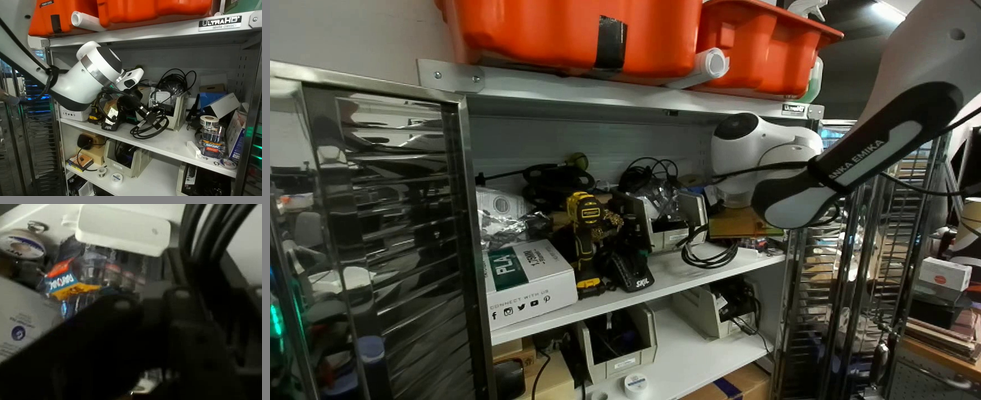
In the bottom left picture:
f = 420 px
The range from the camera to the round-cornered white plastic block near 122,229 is thirty-one centimetres.
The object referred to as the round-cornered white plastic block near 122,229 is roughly eight centimetres long.
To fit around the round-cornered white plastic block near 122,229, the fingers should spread three centimetres.
